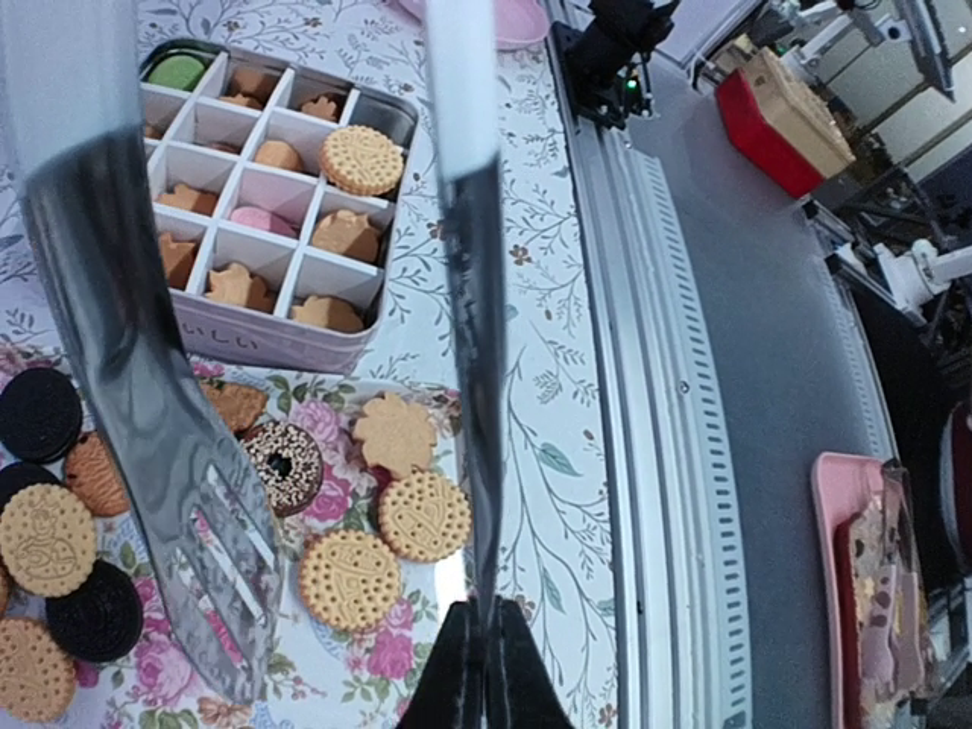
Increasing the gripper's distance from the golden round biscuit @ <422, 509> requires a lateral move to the right.
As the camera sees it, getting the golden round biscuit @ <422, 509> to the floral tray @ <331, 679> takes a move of 4.1 cm left, 7.5 cm down and 4.5 cm back.
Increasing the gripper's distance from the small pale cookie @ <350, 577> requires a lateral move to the right.
